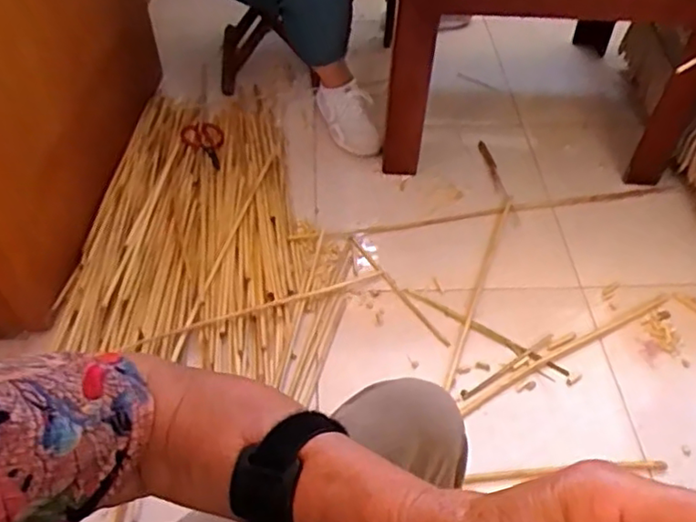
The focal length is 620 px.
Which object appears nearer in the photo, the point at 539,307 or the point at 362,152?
the point at 539,307

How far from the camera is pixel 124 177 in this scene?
1.258 m

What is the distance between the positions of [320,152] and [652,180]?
69.9 cm

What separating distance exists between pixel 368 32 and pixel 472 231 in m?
0.735

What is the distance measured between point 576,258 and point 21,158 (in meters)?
1.035

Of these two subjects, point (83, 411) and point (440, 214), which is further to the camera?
point (440, 214)

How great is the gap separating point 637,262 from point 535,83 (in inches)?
30.26

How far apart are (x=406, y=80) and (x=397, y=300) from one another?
428 mm

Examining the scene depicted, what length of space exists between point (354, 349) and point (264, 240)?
27.8cm

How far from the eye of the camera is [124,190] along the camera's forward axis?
123.0 cm

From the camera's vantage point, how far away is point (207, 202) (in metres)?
1.231

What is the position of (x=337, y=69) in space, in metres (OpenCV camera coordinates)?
(-0.024, -0.422, 1.370)

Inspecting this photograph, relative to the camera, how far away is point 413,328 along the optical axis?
3.535ft

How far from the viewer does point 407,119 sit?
124.4 centimetres

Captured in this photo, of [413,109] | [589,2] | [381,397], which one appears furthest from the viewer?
[413,109]

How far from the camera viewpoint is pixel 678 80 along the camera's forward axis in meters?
1.127

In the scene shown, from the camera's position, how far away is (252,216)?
1.200 meters

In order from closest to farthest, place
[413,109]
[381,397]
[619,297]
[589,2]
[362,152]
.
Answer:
1. [381,397]
2. [589,2]
3. [619,297]
4. [413,109]
5. [362,152]

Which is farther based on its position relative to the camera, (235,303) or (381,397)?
(235,303)

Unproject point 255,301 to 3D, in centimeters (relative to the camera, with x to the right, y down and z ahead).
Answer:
(-16.0, 7.1, 107.9)

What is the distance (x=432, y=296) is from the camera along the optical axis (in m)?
1.118

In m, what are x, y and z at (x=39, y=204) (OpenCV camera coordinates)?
(-0.570, -0.104, 1.147)

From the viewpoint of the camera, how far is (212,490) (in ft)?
1.042
